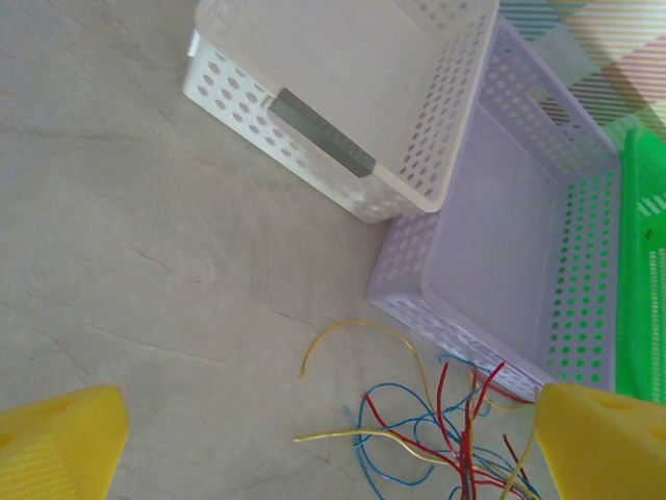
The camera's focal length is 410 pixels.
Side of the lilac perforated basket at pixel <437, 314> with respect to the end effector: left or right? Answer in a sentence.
With respect to the fingers, the lilac perforated basket at pixel <437, 314> is located on the right.
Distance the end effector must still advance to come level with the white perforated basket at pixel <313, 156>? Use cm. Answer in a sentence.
In the pointing direction, the distance still to close between the jaws and the white perforated basket at pixel <313, 156> is 22.9 centimetres.
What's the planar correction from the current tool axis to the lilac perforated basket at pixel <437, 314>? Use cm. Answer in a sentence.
The sideways and vertical offset from the gripper's axis to the lilac perforated basket at pixel <437, 314> is 7.7 centimetres to the right and 9.3 centimetres down.
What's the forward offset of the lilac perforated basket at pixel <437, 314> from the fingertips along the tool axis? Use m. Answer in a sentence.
The remaining forward travel before the fingers are even with the lilac perforated basket at pixel <437, 314> is 0.170 metres.
